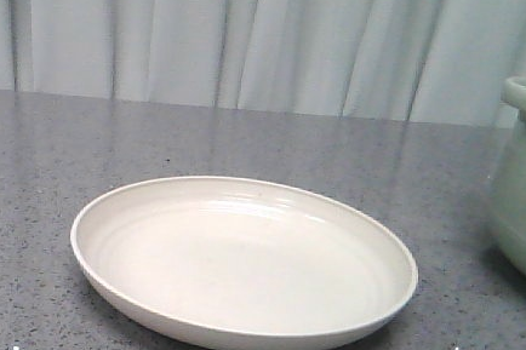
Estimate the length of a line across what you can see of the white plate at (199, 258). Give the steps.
Actual size ≈ 18.3 cm
Endpoints: (70, 237), (412, 294)
Size in the image = √((412 - 70)² + (294 - 237)²) = 347 px
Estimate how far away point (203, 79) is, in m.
0.741
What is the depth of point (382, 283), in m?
0.342
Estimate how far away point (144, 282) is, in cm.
33.8
